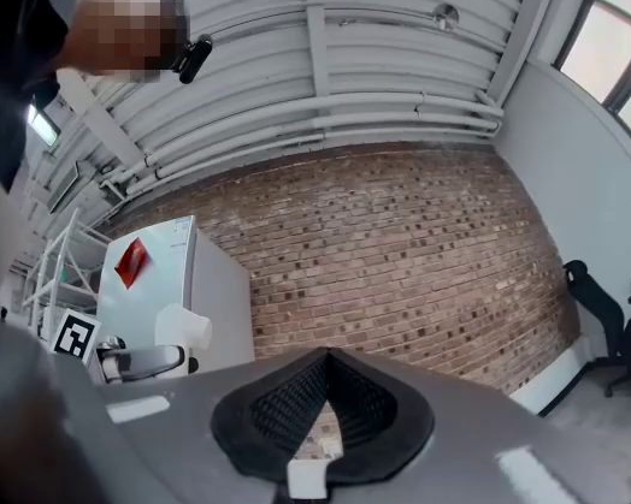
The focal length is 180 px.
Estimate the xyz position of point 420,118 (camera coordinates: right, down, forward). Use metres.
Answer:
(0.852, -1.138, 1.178)

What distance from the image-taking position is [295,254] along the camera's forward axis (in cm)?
113.0

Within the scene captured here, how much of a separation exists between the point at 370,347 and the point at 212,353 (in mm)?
744

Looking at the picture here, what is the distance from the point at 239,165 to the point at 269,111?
0.591 meters

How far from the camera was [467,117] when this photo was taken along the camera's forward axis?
1120 millimetres

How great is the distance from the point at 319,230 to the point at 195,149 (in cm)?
145.1

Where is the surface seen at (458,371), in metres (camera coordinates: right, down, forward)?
(0.788, 0.670, 0.716)

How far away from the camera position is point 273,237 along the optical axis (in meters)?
1.196

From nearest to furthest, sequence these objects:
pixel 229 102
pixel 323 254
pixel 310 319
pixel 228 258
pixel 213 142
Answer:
1. pixel 228 258
2. pixel 310 319
3. pixel 323 254
4. pixel 229 102
5. pixel 213 142

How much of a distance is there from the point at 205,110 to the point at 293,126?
0.842 metres

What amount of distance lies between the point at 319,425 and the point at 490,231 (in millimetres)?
1707

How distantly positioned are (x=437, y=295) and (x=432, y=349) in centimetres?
31.4

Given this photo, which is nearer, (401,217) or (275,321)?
(275,321)

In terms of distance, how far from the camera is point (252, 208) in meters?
1.318

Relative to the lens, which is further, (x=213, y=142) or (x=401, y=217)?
(x=213, y=142)

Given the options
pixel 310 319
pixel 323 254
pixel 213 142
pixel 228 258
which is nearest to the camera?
pixel 228 258

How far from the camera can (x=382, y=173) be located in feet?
4.275

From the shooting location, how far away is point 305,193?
4.299ft

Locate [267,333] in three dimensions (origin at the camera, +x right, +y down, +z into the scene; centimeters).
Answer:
(-27.6, 46.1, 96.3)

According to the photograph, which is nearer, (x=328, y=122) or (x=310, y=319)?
(x=310, y=319)

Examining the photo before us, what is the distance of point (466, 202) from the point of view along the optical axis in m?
1.113

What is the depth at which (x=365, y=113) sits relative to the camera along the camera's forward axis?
1202 millimetres

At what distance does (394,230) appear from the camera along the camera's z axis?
3.613 feet
